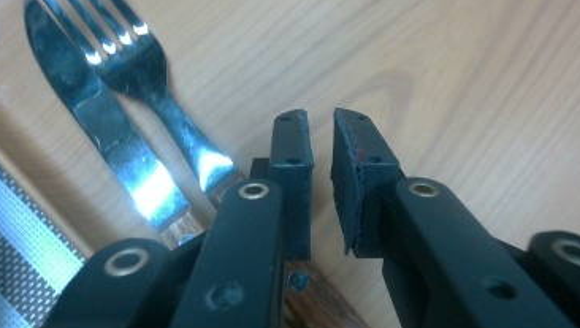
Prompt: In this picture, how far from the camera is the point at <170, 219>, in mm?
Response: About 113 mm.

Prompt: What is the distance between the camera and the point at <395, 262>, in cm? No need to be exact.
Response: About 8 cm.

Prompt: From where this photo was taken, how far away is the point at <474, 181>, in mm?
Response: About 132 mm.

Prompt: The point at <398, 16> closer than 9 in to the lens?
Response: Yep.

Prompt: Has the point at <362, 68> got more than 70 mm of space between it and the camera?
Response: Yep.

